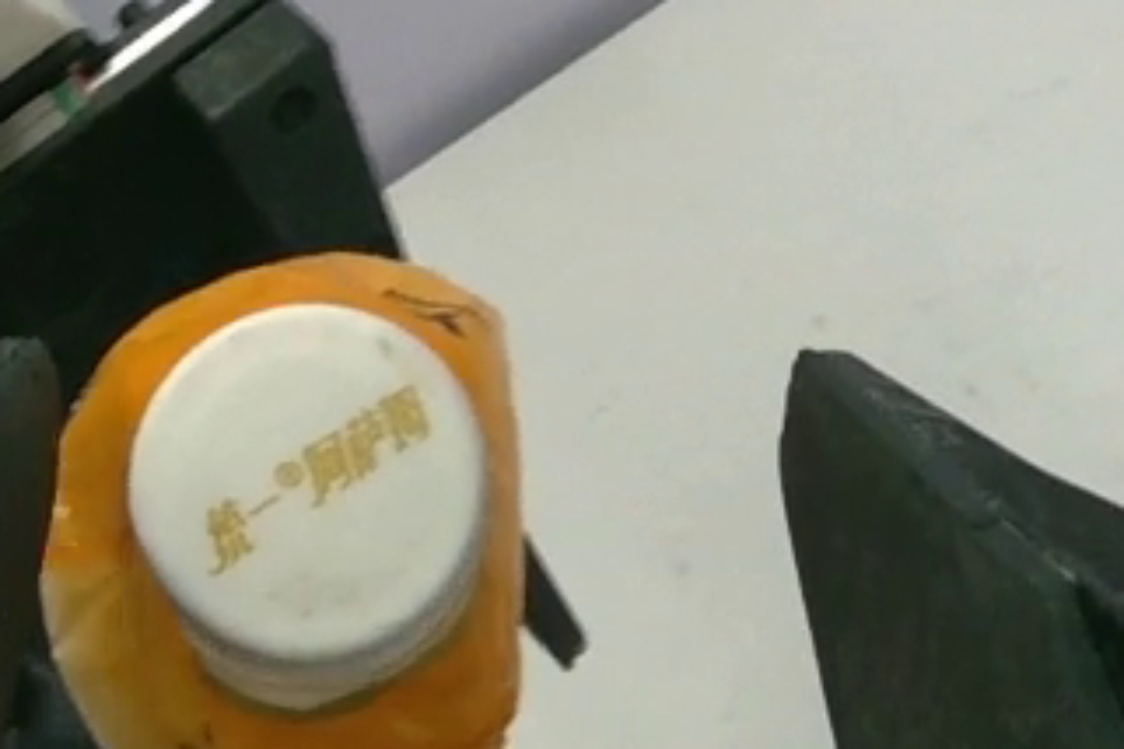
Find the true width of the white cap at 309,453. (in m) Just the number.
0.034
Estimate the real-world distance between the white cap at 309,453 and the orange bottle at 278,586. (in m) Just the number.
0.013
